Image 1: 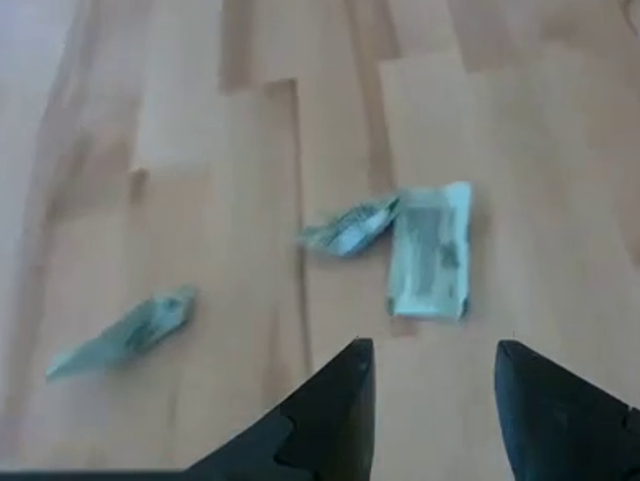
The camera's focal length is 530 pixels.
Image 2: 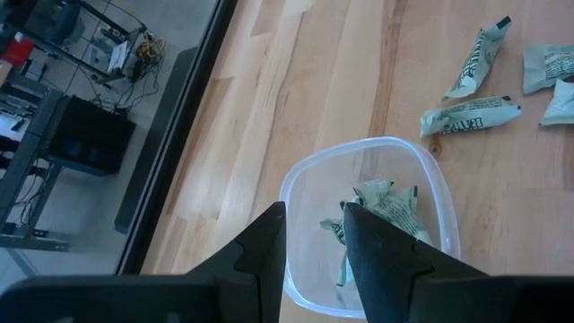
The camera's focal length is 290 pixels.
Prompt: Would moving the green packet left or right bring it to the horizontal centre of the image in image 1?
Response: Right.

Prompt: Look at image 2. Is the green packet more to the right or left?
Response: Right.

